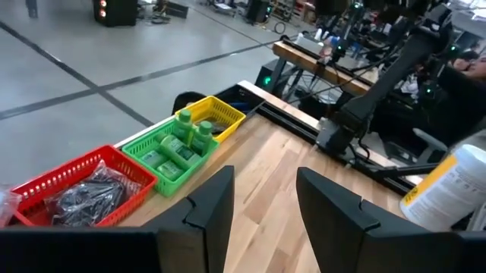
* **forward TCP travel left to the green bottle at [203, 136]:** 347 mm.
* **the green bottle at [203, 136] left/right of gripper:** Left.
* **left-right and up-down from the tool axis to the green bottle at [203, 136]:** Left: 90 mm, then down: 102 mm.
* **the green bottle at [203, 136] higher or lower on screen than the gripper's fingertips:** Higher.
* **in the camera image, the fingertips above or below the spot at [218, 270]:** Above.
